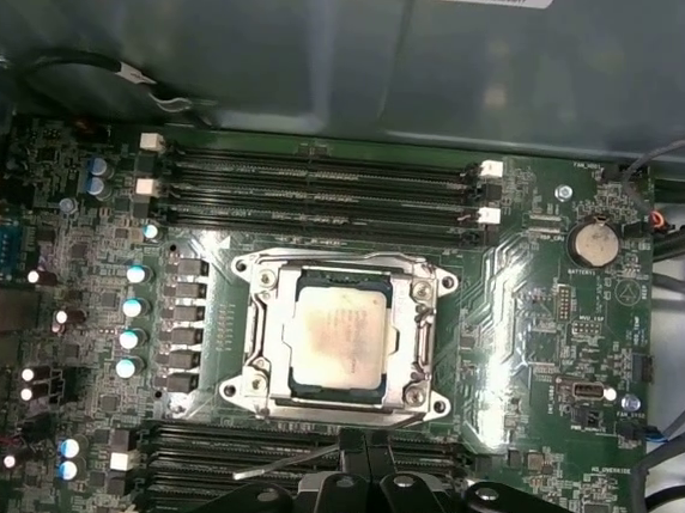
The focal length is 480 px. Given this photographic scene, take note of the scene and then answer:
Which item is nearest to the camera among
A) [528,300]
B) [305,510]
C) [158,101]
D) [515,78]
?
[305,510]

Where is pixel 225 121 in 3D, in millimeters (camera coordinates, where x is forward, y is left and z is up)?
(220, 54, 63)

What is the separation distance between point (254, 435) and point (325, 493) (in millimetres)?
110

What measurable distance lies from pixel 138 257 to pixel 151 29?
101mm

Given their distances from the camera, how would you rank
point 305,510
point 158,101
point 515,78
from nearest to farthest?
point 305,510 → point 515,78 → point 158,101

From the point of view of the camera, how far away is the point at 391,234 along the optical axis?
0.709 feet

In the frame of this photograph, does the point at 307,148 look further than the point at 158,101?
Yes

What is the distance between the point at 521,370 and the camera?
21.6 centimetres

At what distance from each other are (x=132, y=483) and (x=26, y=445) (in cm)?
5.2

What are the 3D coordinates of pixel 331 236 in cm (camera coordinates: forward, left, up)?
(21.6, 0.5, 0.9)

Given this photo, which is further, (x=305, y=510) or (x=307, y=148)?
(x=307, y=148)

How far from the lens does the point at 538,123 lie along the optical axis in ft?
0.64

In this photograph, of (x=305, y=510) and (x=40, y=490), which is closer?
(x=305, y=510)

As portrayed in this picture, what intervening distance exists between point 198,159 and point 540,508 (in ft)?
0.61

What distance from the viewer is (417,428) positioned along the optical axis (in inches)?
8.32

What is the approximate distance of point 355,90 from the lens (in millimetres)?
178

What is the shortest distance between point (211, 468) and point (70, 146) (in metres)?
0.16

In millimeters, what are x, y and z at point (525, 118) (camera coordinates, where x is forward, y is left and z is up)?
(191, -73, 55)

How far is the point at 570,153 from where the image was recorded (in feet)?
0.73

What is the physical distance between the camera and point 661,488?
22.3 cm

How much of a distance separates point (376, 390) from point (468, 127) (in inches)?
4.74

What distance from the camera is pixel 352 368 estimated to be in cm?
20.5

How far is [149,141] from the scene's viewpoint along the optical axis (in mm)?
201
